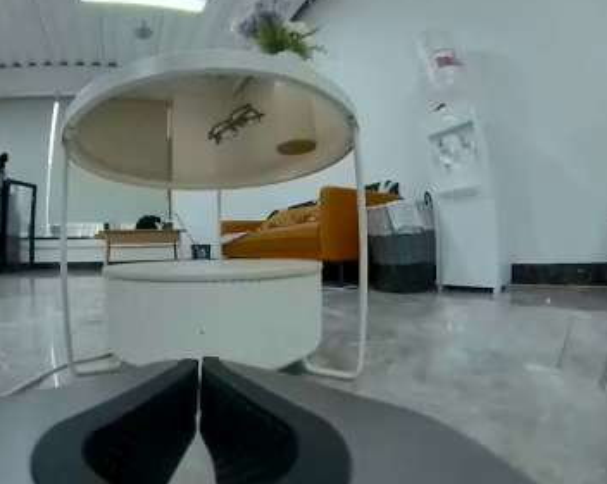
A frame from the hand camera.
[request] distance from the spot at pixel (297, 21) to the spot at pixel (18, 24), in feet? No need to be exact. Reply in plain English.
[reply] The distance separating the spot at pixel (297, 21) and the spot at pixel (18, 24) is roughly 10 ft.
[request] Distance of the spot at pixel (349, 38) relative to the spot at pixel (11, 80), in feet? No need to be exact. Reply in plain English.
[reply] The vector from the spot at pixel (11, 80) to the spot at pixel (349, 38) has a length of 14 ft.
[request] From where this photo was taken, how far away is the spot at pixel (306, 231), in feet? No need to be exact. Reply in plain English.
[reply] From where the picture was taken, the spot at pixel (306, 231) is about 5 ft away.
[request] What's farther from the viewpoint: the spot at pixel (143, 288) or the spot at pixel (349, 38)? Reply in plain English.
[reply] Looking at the spot at pixel (143, 288) and the spot at pixel (349, 38), the one further back is the spot at pixel (349, 38).
